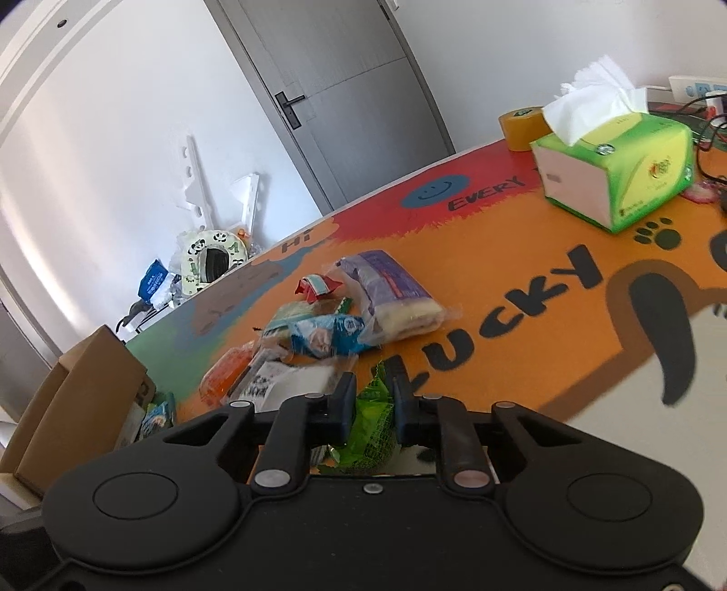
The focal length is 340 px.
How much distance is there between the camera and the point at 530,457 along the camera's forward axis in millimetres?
61

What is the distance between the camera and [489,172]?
393 millimetres

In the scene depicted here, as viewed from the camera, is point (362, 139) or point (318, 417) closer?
point (318, 417)

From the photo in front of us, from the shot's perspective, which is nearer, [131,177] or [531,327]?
[531,327]

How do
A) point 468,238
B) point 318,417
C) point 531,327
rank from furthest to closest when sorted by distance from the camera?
point 468,238, point 531,327, point 318,417

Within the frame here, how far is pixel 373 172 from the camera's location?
1.848 metres

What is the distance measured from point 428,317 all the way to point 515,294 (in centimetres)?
6.1

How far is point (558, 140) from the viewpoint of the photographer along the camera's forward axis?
219 millimetres

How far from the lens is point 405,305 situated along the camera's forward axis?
20.5cm

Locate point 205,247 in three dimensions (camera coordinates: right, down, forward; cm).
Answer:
(-85.1, -26.7, 156.1)

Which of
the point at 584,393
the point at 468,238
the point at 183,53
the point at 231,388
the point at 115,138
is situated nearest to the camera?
the point at 584,393

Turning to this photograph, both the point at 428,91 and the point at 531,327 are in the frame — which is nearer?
the point at 531,327

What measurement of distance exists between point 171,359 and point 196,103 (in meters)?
1.725

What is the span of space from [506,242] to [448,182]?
195mm

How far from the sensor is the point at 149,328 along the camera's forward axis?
54.5 cm

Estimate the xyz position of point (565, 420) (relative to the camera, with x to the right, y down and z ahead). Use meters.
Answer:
(0.087, 0.054, 0.129)

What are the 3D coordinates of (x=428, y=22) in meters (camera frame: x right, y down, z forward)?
(0.244, -1.234, 1.113)

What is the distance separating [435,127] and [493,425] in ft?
6.560

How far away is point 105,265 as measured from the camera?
176.5cm

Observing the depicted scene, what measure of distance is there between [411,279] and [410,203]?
218mm

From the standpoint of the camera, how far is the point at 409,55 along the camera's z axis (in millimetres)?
1512

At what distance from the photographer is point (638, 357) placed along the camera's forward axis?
13.0cm

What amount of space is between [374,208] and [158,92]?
182.6cm
